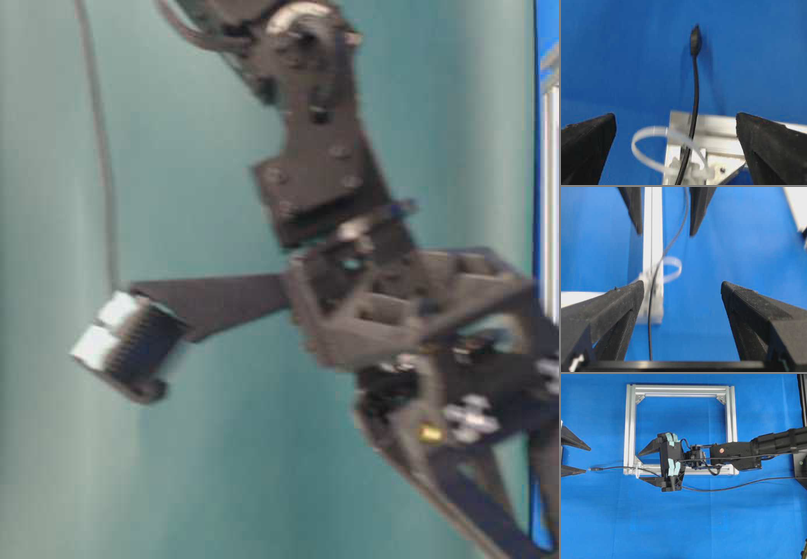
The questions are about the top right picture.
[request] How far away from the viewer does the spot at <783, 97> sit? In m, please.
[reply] Roughly 0.314 m
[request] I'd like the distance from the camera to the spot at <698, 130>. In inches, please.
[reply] Roughly 10.2 in
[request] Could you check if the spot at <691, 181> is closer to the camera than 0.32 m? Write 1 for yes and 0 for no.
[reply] 1
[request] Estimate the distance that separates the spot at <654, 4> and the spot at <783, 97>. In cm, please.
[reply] Roughly 15.7 cm
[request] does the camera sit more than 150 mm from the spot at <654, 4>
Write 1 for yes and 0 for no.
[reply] 1
